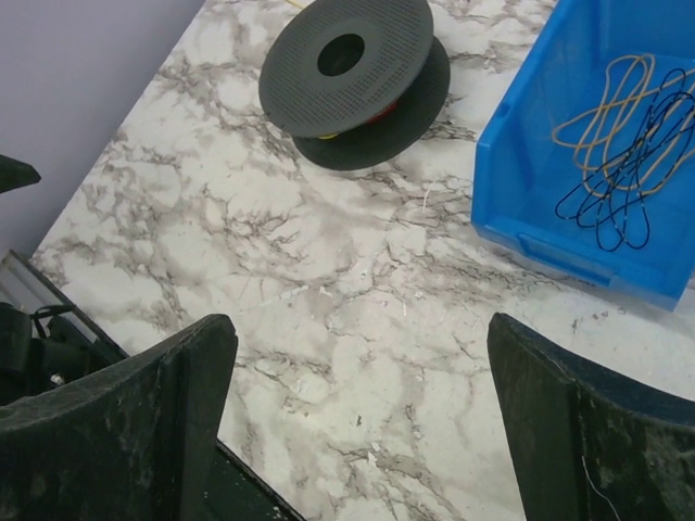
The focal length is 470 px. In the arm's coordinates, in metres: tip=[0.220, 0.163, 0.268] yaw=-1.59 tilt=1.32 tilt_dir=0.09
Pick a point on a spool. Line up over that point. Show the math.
Spool: at (355, 70)
Where the gripper would land: (496, 412)
Error right in the picture ≈ -0.091 m
Error up in the picture ≈ 0.321 m
Picture right, in the arm's axes = (cos(yaw), sin(yaw)) = (cos(-1.59), sin(-1.59)) = (-0.019, -1.000)
Picture up, in the arm's axes = (-sin(yaw), cos(yaw)) = (1.000, -0.019)
Move = error right × picture right + error up × picture up = -0.091 × (-0.019, -1.000) + 0.321 × (1.000, -0.019) = (0.323, 0.085) m
Target = tip + move = (0.220, 0.163) + (0.323, 0.085) = (0.543, 0.248) m
Length of the move = √(0.323² + 0.085²) = 0.334 m
Lined up to begin with (within 0.02 m)? 0.334 ≥ 0.02, so no
